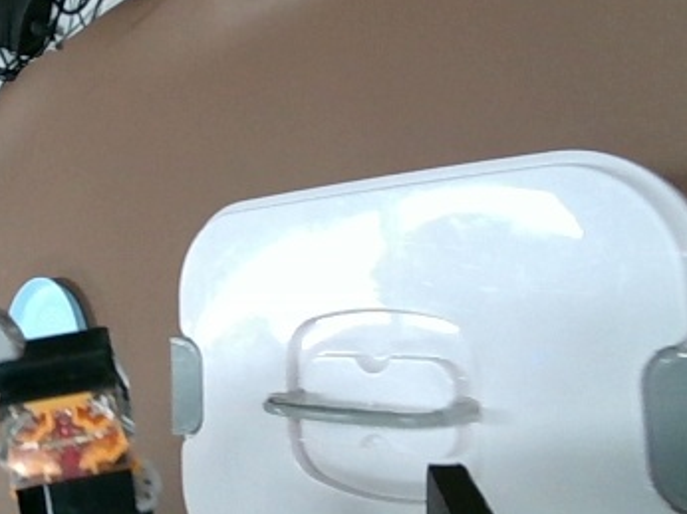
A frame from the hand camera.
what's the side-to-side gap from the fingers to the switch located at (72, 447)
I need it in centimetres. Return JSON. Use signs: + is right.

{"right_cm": -4.3}

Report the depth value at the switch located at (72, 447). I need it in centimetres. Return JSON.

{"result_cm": 23.5}

